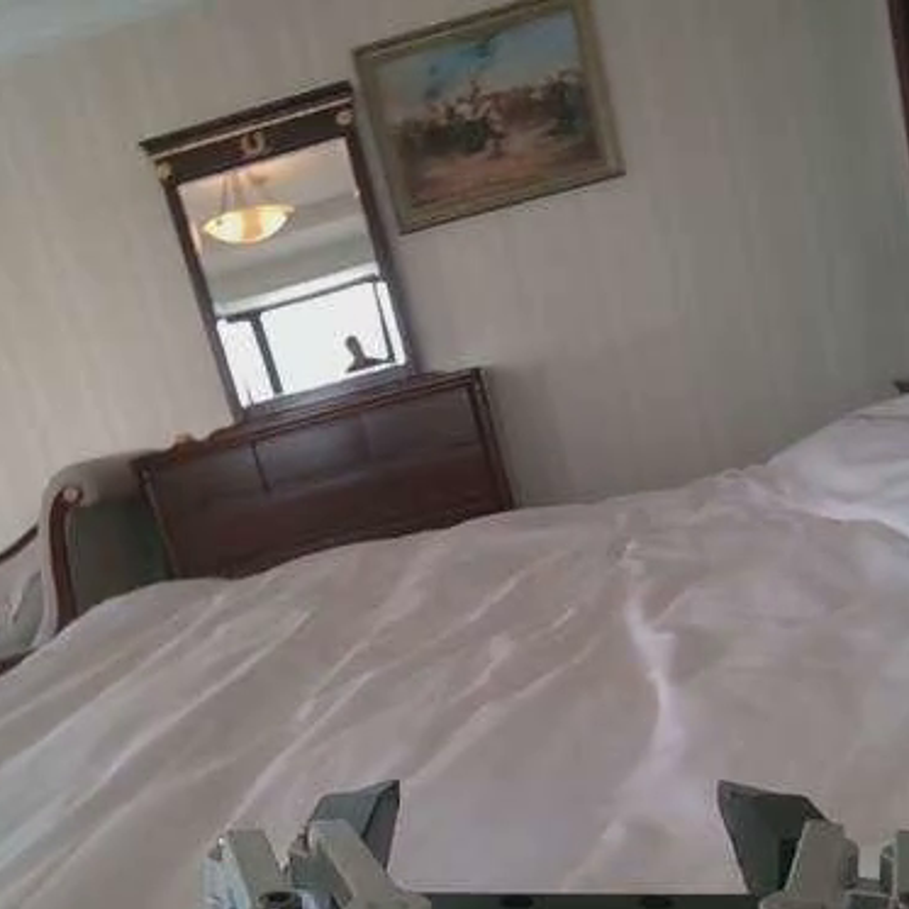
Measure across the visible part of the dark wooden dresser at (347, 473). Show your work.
True size ≈ 110.8 cm
Edge pixels: (160, 526), (493, 433)
Apparent size = √((493 - 160)² + (526 - 433)²) = 346 px
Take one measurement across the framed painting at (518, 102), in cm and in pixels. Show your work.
True size ≈ 77.4 cm
Edge pixels: (376, 141), (602, 80)
Apparent size = √((602 - 376)² + (141 - 80)²) = 234 px
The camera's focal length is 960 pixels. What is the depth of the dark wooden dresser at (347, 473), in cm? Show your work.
Distance from the camera = focal length · true size / apparent size = 960 · 110.8 / 346 = 307.4 cm
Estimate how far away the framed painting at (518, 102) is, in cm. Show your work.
Distance from the camera = focal length · true size / apparent size = 960 · 77.4 / 234 = 317.5 cm
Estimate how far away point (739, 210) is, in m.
3.209
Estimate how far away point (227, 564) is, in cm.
306.1
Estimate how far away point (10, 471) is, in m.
3.479
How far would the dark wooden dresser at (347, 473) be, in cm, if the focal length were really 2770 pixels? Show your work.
Distance from the camera = focal length · true size / apparent size = 2770 · 110.8 / 346 = 887.0 cm
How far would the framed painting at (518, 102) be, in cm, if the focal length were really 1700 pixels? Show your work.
Distance from the camera = focal length · true size / apparent size = 1700 · 77.4 / 234 = 562.3 cm
